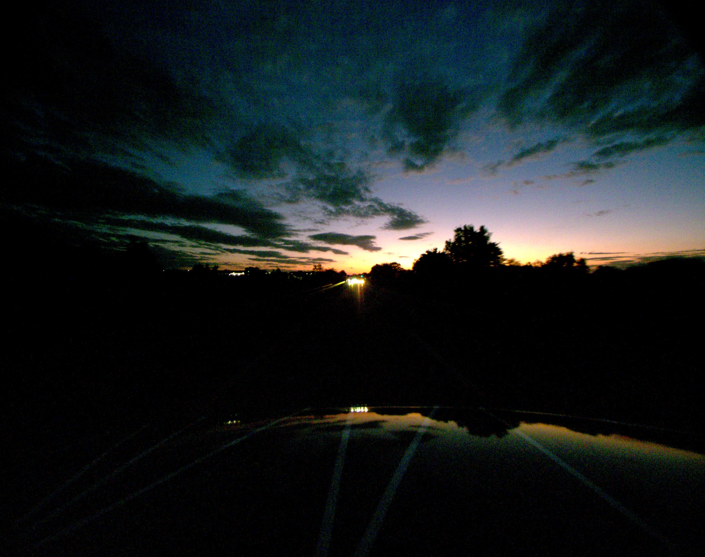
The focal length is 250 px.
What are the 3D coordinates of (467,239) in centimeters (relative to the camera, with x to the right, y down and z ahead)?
(2088, -767, 4556)

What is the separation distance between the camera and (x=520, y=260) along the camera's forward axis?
1298 inches

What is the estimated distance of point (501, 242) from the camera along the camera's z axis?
4309 cm

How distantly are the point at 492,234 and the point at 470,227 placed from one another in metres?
4.01

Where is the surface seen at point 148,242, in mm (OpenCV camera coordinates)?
(-38263, -7221, 46129)

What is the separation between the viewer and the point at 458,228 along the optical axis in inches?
1781

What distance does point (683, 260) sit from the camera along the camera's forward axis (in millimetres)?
25642

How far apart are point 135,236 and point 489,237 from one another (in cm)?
6263

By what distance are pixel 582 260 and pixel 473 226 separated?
58.7m

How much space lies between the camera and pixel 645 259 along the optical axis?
3614 centimetres

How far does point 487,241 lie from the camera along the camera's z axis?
40.5m

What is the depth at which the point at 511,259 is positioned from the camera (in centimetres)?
3364

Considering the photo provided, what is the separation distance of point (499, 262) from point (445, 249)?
14.2 m

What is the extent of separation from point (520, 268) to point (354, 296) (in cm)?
2483

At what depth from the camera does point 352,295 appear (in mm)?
24426

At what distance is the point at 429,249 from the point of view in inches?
2691

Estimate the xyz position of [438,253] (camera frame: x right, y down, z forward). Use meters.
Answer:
(21.35, -7.05, 62.46)
